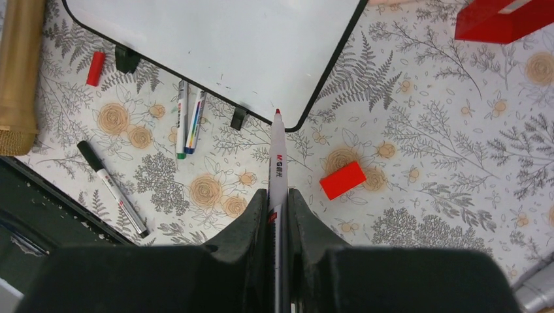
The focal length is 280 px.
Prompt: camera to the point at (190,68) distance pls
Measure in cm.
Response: ~30.9 cm.

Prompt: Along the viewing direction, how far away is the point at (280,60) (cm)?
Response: ~26.2 cm.

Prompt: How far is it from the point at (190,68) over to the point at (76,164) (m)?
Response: ~0.195 m.

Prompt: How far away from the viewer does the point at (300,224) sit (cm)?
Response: ~9.3 cm.

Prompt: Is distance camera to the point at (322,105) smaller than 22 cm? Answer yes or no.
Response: No.

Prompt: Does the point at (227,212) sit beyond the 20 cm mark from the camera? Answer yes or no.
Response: Yes.

